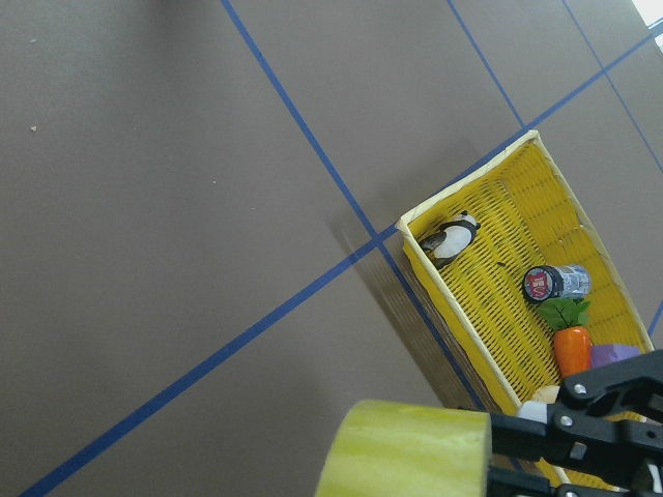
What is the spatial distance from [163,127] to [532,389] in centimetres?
51.6

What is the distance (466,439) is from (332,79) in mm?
481

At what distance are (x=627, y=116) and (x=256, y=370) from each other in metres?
0.972

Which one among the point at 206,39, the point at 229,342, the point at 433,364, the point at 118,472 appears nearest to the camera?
the point at 118,472

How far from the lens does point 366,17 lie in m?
0.637

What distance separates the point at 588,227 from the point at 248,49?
19.35 inches

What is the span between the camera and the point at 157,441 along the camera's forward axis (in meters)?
0.362

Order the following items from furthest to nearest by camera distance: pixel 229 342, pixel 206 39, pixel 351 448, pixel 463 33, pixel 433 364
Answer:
pixel 463 33
pixel 433 364
pixel 206 39
pixel 229 342
pixel 351 448

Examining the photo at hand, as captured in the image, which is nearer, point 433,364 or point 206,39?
point 206,39

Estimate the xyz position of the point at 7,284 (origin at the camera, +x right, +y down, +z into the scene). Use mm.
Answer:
(-230, 24, 340)

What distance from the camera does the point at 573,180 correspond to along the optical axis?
79.7cm

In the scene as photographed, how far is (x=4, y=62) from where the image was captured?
380 millimetres

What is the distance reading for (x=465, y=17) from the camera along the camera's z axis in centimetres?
76.8

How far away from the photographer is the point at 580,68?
3.085ft

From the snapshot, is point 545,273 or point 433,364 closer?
point 433,364

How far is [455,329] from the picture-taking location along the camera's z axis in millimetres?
517

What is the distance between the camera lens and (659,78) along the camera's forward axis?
3.839ft

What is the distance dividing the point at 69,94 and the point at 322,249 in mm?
262

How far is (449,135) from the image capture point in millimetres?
658

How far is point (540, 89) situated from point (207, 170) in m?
0.644

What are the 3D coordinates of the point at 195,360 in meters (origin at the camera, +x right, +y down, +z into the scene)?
(-0.112, 0.090, 0.394)

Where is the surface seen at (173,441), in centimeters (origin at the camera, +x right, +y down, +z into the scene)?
(-12.1, 14.6, 36.7)
